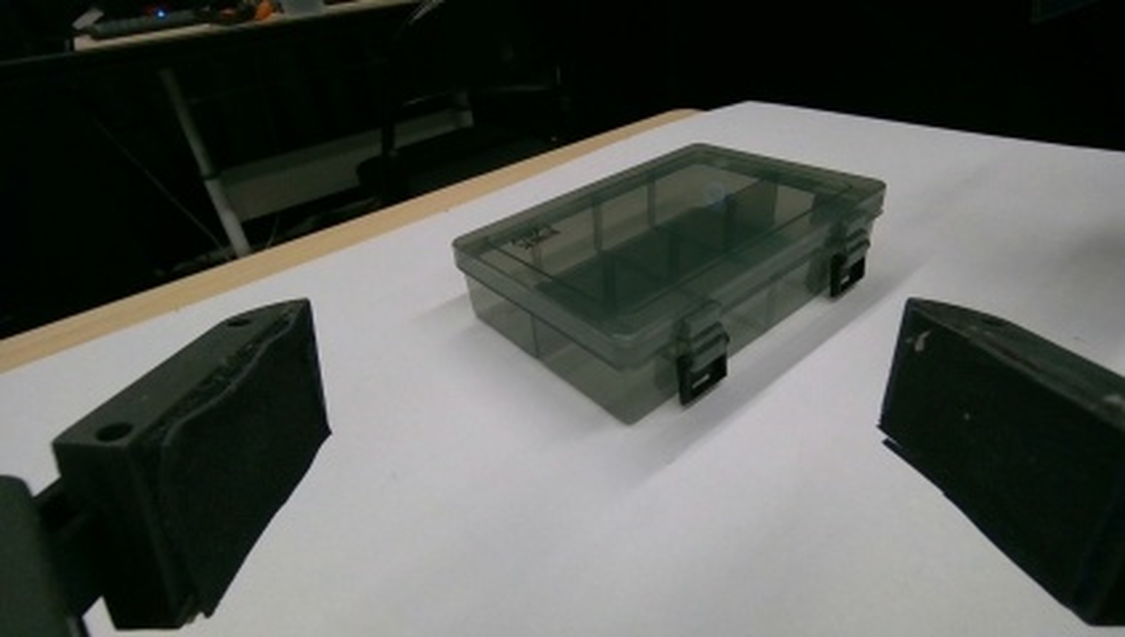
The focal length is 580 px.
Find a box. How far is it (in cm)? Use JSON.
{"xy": [635, 277], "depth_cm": 30.6}
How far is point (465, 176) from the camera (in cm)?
117.9
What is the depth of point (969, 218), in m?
0.370
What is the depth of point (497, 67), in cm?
110.9
